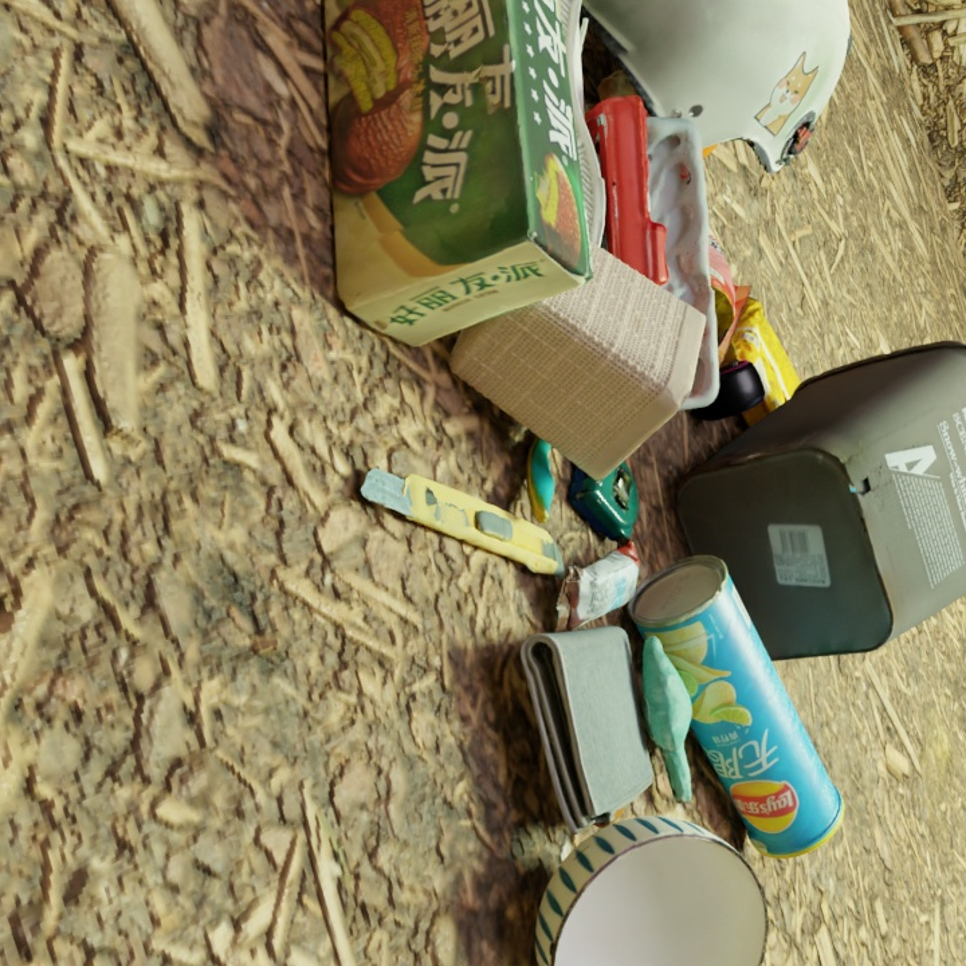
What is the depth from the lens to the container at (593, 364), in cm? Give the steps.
Edges: (464, 330), (631, 455)
Real size across the line of sight ~ 11.7 cm
Size in the image = sqrt((631 - 464)**2 + (455 - 330)**2) = 209 px
Focal length ~ 1230 px
Distance = focal length * real size / size in the image = 1230 * 11.7 / 209 = 68.9 cm
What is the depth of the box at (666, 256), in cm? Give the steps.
Edges: (637, 97), (686, 410)
Real size across the line of sight ~ 20.9 cm
Size in the image = sqrt((686 - 637)**2 + (410 - 97)**2) = 317 px
Distance = focal length * real size / size in the image = 1230 * 20.9 / 317 = 81.1 cm
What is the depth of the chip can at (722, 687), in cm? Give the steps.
Edges: (666, 567), (808, 852)
Real size across the line of sight ~ 21.2 cm
Size in the image = sqrt((808 - 666)**2 + (852 - 567)**2) = 318 px
Distance = focal length * real size / size in the image = 1230 * 21.2 / 318 = 82.0 cm
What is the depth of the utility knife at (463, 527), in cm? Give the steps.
Edges: (363, 477), (564, 561)
Real size across the line of sight ~ 11.5 cm
Size in the image = sqrt((564 - 363)**2 + (561 - 477)**2) = 218 px
Distance = focal length * real size / size in the image = 1230 * 11.5 / 218 = 64.9 cm
